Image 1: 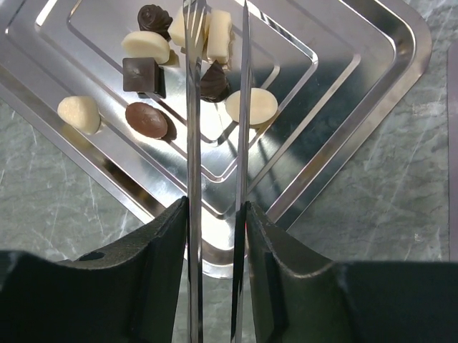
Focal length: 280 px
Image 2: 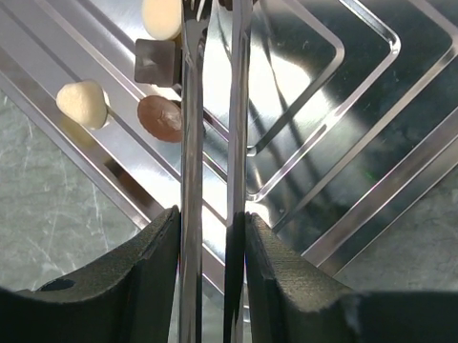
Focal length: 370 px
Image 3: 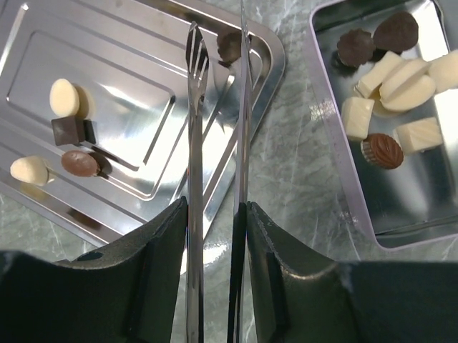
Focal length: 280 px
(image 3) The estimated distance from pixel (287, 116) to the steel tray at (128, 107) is 158 mm.
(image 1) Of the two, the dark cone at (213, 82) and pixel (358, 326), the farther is the dark cone at (213, 82).
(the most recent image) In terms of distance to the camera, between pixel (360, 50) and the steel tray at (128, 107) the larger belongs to the steel tray at (128, 107).
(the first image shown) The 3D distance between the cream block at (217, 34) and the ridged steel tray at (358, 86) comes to 117 mm.
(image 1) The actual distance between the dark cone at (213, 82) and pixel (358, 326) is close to 202 mm.
